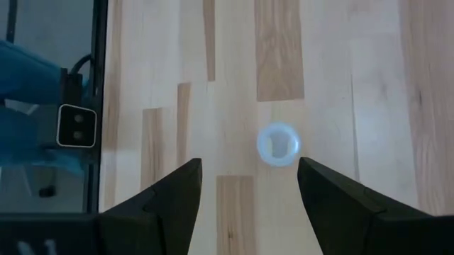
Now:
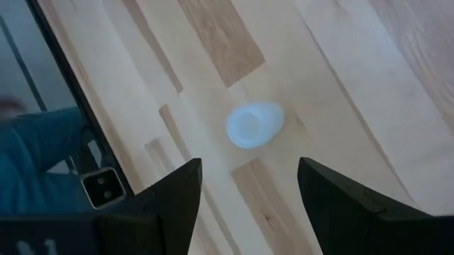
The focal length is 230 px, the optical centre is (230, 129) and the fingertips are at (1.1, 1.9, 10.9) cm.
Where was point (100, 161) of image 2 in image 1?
[85, 99]
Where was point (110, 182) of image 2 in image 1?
[85, 124]
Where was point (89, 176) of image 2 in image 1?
[69, 106]
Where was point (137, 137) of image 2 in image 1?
[140, 97]
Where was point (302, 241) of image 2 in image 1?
out of view
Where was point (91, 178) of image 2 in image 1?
[70, 111]
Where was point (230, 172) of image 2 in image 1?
[218, 176]
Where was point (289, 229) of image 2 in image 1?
[244, 252]
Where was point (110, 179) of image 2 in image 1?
[87, 122]
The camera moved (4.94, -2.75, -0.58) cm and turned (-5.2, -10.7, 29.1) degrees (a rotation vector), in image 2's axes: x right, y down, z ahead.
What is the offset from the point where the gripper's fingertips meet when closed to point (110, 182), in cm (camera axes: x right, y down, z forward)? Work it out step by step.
Match in image 1: (85, 124)
Lens distortion: small
Corrected for the turn = (85, 124) rotated by (5.2, 10.7, -29.1) degrees = (148, 160)
Parallax in x = 148 - 110 = 38 px
Pixels from centre = 148 - 230 = -82 px
Depth = (focal length · move right - pixels from centre · move ahead) / parallax = (230 · 4.94 - (-82) · (-0.58)) / 38 = (1136.2 - 47.56) / 38 = 1088.64 / 38 = 28.6 cm
Right of the camera ≈ -15.0 cm
Down from the camera ≈ 6.7 cm
Offset = (right, down, depth) - fingertips = (-15.0, 6.7, 28.6) - (1.1, 1.9, 10.9) = (-16.1, 4.8, 17.7) cm
If I closed now, would that point be between the fingertips? no
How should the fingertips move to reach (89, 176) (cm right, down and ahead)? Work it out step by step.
Match in image 1: (69, 106)
Lens distortion: small
Corrected for the turn = (69, 106) rotated by (5.2, 10.7, -29.1) degrees = (128, 152)
Parallax in x = 128 - 89 = 39 px
Pixels from centre = 128 - 230 = -102 px
Depth = (focal length · move right - pixels from centre · move ahead) / parallax = (230 · 4.94 - (-102) · (-0.58)) / 39 = (1136.2 - 59.16) / 39 = 1077.04 / 39 = 27.6 cm
Right of the camera ≈ -17.1 cm
Down from the camera ≈ 5.7 cm
Offset = (right, down, depth) - fingertips = (-17.1, 5.7, 27.6) - (1.1, 1.9, 10.9) = (-18.2, 3.8, 16.7) cm
If I closed now, would that point be between the fingertips? no
